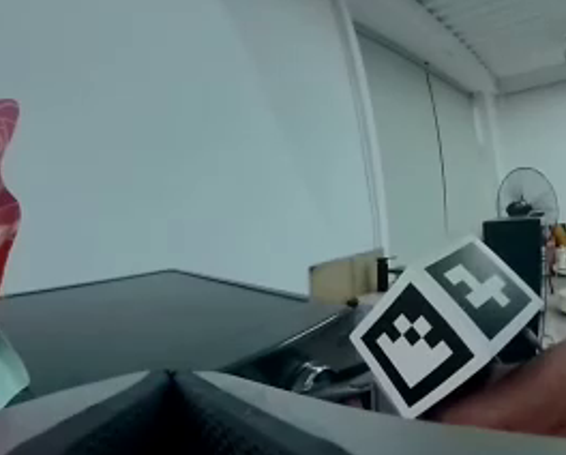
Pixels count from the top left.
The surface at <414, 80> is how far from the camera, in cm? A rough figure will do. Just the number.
318

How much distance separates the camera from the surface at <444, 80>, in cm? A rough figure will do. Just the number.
395

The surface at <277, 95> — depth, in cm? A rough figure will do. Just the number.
146

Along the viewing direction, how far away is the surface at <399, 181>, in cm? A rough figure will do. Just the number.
271

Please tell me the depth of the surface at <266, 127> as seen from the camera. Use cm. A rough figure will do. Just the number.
140

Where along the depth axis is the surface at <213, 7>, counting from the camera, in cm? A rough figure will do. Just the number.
123

